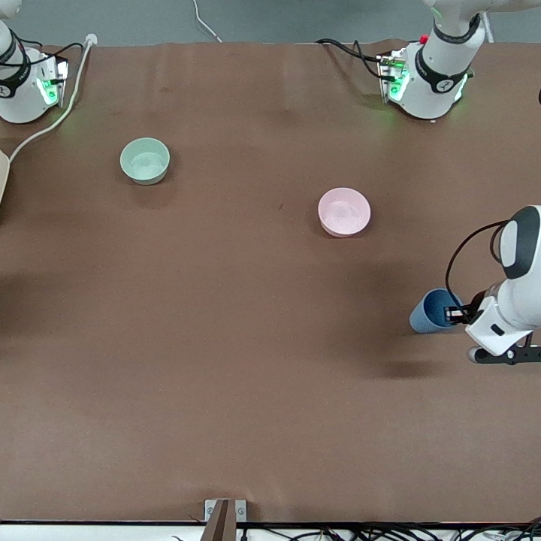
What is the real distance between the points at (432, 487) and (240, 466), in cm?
37.8
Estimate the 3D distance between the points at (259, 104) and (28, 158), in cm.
61.1
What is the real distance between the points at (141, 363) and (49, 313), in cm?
24.3
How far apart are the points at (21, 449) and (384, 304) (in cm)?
83.1
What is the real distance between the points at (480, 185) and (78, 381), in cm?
105.2
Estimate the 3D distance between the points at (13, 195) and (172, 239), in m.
0.419
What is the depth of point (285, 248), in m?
1.160
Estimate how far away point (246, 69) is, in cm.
133.7
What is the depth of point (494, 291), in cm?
78.0
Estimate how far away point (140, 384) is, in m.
1.060
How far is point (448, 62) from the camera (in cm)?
111.5
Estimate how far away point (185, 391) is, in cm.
105.1
